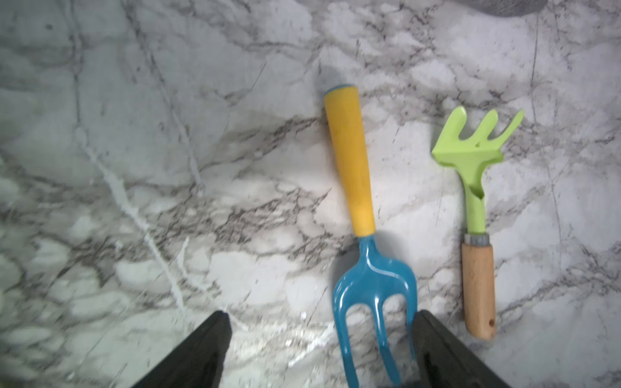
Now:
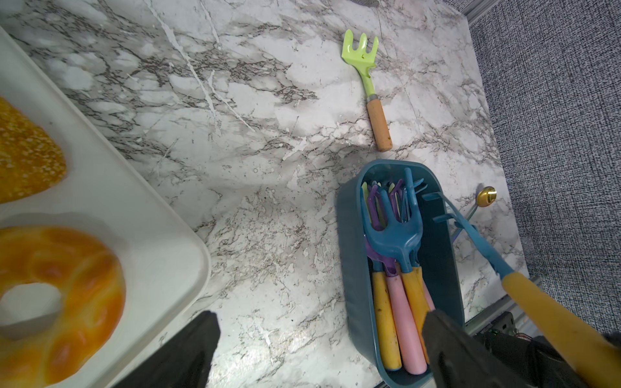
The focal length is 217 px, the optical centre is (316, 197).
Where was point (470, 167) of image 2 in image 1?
out of view
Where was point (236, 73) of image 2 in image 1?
[225, 234]
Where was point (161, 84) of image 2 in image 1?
[103, 283]
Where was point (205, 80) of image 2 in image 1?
[172, 258]
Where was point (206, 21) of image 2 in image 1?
[180, 146]
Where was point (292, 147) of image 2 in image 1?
[307, 344]
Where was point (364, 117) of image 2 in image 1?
[451, 264]
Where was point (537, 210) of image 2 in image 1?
out of view
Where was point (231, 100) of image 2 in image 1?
[213, 284]
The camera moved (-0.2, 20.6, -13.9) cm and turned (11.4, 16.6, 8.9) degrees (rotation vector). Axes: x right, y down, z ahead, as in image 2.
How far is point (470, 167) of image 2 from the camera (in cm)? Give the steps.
In image 1: out of view, so can't triangulate
Depth ~ 49.2 cm
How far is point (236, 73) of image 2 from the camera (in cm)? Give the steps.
In image 1: (225, 234)
Lens distortion: small, but non-square pixels can throw off triangulation
Depth ~ 26.2 cm
